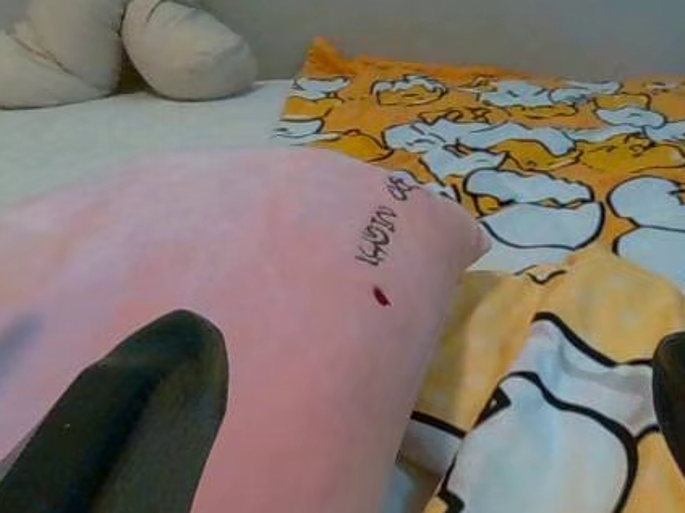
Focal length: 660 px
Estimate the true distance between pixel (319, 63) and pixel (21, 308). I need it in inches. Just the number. 44.8
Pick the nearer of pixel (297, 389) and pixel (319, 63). pixel (297, 389)
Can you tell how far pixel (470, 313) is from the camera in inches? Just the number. 16.0
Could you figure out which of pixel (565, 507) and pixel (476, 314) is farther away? pixel (476, 314)
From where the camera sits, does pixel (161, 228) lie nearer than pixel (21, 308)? No
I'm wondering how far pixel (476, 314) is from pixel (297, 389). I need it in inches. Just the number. 7.7
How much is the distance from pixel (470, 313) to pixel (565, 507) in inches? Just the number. 6.1
